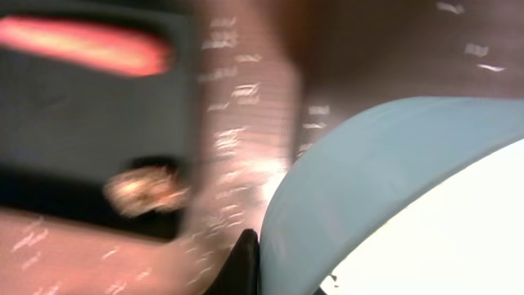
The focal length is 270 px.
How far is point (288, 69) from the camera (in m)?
0.201
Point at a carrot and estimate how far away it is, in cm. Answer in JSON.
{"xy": [113, 49], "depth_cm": 18.2}
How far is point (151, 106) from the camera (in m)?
0.220
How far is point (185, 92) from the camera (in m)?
0.214
